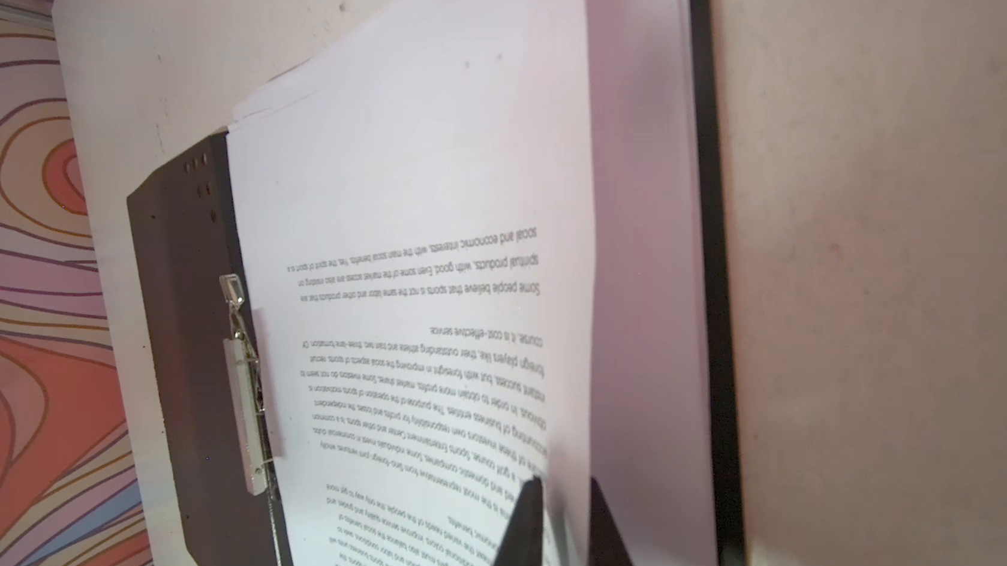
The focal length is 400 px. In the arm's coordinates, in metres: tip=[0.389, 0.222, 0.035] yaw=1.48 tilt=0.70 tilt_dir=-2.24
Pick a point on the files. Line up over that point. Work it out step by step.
Files: at (423, 193)
Going straight down, the gripper lands at: (591, 463)
Gap right in the image ~ -0.056 m
Gap up in the image ~ 0.069 m
Image right, in the arm's axes = (cos(yaw), sin(yaw)) = (cos(1.48), sin(1.48)) = (0.091, 0.996)
Image up, in the arm's axes = (-sin(yaw), cos(yaw)) = (-0.996, 0.091)
Move = gap right * image right + gap up * image up = -0.056 * (0.091, 0.996) + 0.069 * (-0.996, 0.091) = (-0.074, -0.049) m
Target = tip + move = (0.389, 0.222) + (-0.074, -0.049) = (0.315, 0.173) m
Distance to move = sqrt((-0.074)**2 + (-0.049)**2) = 0.089 m
Lined up to begin with (within 0.02 m)? 0.089 >= 0.02, so no
